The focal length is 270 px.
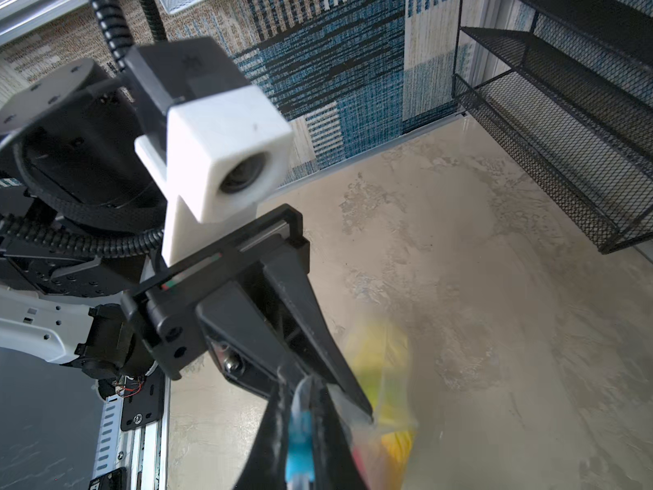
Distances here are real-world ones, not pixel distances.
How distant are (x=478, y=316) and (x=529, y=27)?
0.432m

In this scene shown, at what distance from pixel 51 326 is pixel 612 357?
66.5 cm

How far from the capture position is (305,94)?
0.527 m

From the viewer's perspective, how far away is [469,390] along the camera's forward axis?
14.34 inches

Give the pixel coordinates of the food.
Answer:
(377, 352)

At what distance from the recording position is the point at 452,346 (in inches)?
15.41

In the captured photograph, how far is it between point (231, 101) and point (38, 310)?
1.327 ft

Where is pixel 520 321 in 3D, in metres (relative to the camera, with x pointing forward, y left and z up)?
(0.393, -0.251, -0.093)

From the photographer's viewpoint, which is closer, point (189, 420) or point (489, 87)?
point (189, 420)

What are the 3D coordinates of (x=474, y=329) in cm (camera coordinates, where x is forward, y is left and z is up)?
(39.8, -19.6, -10.6)

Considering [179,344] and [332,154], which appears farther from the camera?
[332,154]

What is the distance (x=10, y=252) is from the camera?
0.154 metres

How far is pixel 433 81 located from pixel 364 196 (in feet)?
0.913

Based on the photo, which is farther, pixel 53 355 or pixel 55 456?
pixel 55 456

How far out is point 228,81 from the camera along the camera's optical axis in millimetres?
79

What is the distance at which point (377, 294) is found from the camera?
0.447 metres

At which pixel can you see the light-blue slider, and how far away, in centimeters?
[299, 445], 6.7 centimeters

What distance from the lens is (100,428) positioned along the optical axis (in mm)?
422

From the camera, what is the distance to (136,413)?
1.370ft
